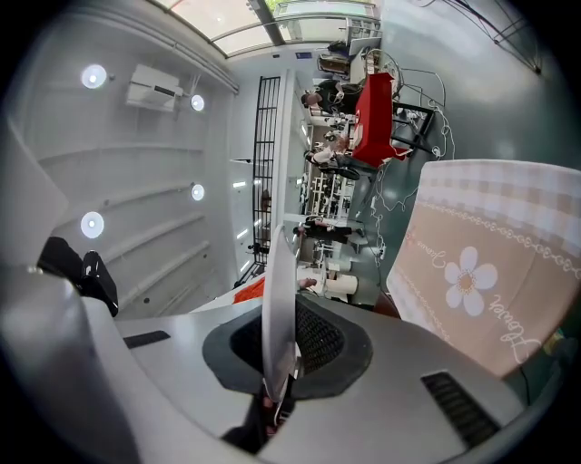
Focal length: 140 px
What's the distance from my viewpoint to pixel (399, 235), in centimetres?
145.5
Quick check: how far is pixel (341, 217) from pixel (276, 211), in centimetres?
239.2
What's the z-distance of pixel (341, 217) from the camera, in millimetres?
4880
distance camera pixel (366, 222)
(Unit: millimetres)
2781
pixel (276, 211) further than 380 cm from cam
Yes.
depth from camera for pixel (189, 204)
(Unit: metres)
4.678
